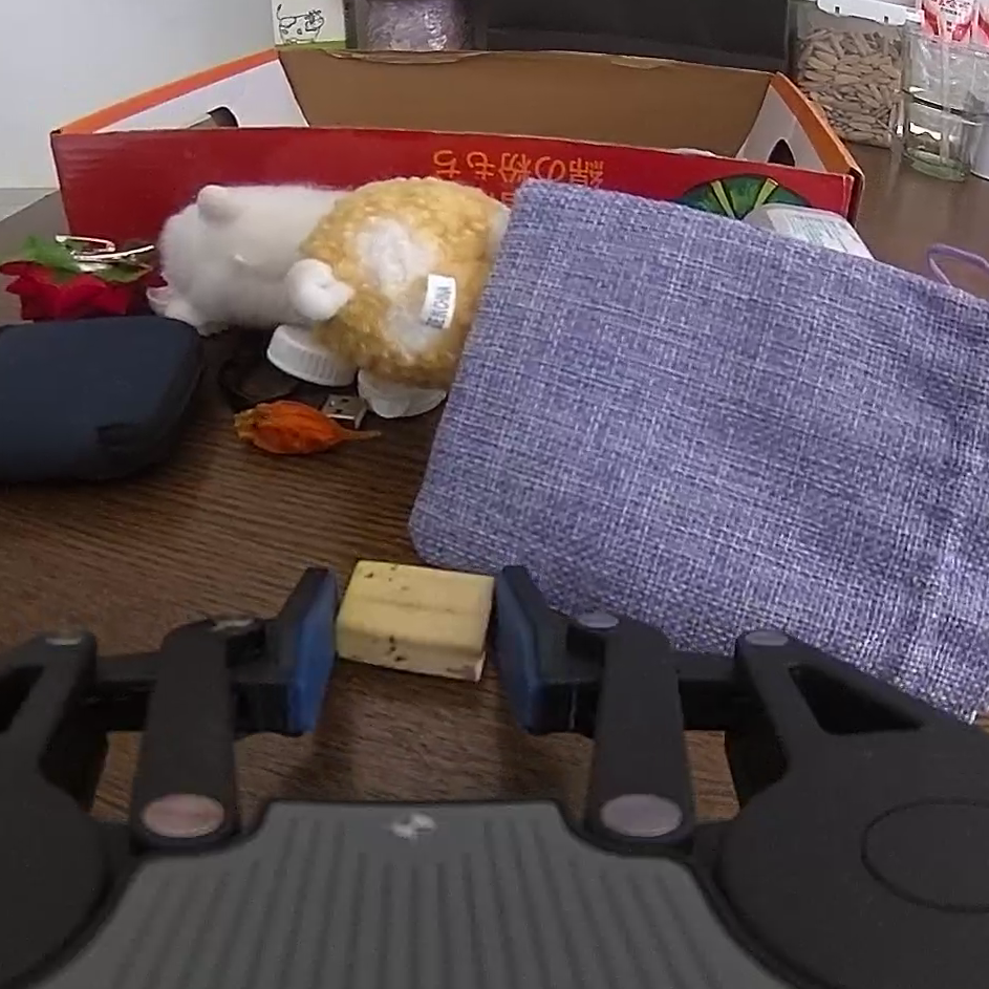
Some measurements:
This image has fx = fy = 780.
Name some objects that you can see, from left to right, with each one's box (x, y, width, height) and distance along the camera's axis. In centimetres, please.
1. red cardboard box: [52, 49, 810, 193]; 43.7 cm
2. orange dried flower: [234, 400, 145, 55]; 22.6 cm
3. yellow white plush toy: [286, 178, 222, 238]; 18.7 cm
4. glass cup: [900, 37, 89, 143]; 49.6 cm

